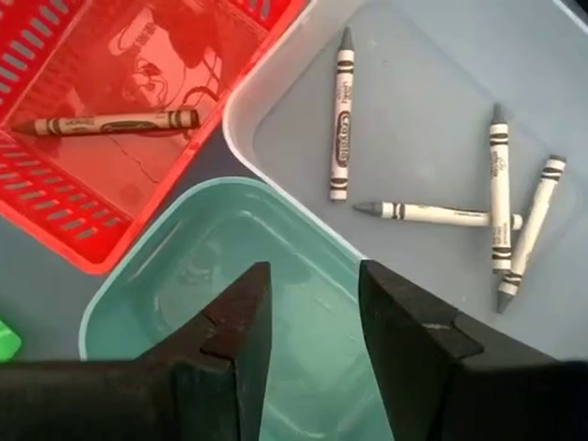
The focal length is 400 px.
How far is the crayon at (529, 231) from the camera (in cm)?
21.3
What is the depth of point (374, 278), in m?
0.092
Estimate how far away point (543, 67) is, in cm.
17.8
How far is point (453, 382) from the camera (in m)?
0.059
